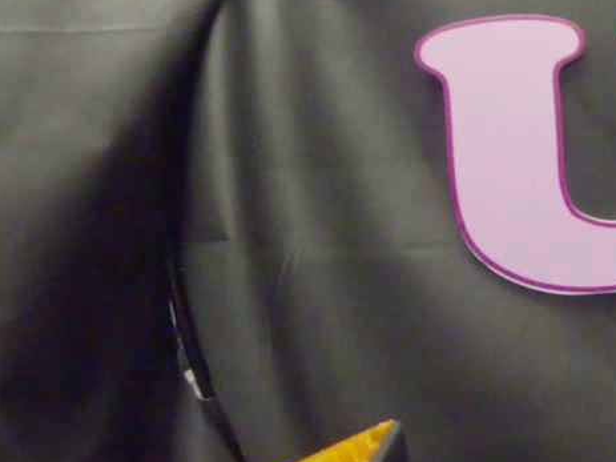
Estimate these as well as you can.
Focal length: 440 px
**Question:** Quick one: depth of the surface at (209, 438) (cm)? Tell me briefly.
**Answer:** The surface at (209, 438) has a depth from the camera of 41.7 centimeters.

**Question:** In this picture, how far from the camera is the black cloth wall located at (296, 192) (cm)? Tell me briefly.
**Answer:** The black cloth wall located at (296, 192) lies at roughly 40.2 centimeters from the camera.

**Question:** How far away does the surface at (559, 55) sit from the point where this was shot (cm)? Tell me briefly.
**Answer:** The surface at (559, 55) lies at roughly 29.7 centimeters from the camera.

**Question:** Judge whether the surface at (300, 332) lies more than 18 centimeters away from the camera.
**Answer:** Yes

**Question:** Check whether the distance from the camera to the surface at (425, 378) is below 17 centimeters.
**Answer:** No

